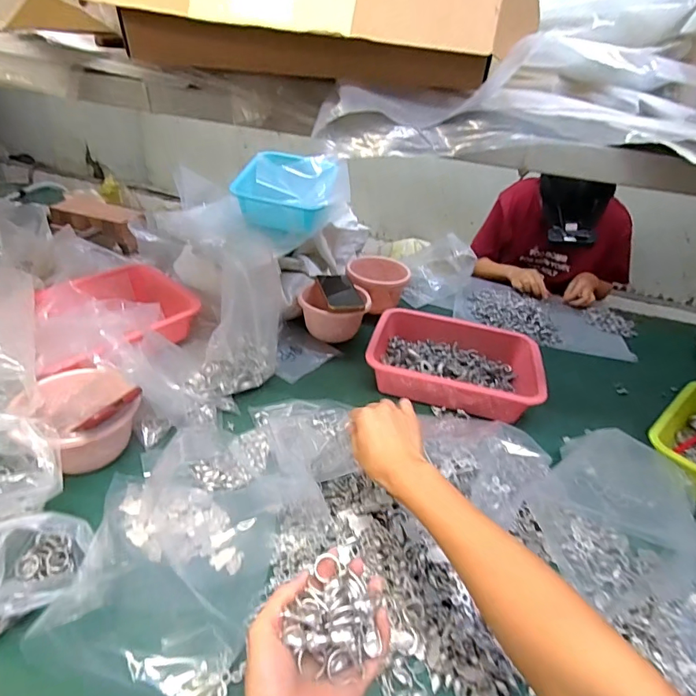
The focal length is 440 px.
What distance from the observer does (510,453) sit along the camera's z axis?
0.648m

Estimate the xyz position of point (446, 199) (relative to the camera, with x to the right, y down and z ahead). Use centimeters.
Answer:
(48.3, -72.6, 217.3)

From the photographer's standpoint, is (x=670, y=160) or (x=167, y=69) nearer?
(x=670, y=160)

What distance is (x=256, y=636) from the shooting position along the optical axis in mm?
306

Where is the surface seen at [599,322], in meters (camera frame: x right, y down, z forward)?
(0.646, -0.066, 1.141)

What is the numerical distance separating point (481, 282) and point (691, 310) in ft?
5.239

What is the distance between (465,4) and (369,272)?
0.763m

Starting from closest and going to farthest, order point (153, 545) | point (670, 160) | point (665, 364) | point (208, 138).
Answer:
point (670, 160) < point (153, 545) < point (665, 364) < point (208, 138)

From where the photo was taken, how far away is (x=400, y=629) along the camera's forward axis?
0.457 m

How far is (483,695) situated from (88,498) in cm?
49.6

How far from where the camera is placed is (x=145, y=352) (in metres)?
0.664

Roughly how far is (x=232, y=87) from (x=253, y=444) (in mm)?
456

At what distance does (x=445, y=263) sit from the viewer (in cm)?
128.6

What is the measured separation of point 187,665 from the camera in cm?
41.8

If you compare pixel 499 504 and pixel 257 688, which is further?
pixel 499 504

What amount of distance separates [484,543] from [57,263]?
94.4 cm

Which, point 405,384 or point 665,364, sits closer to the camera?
point 405,384

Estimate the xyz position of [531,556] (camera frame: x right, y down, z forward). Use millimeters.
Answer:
(138, 157, 333)

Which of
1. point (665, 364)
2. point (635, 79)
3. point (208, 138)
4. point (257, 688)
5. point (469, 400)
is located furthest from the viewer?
point (208, 138)

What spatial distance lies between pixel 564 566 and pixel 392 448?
0.299 m

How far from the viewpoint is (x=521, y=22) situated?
1.228 feet

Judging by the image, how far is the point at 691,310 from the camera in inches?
85.68

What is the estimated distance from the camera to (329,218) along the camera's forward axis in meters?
0.995
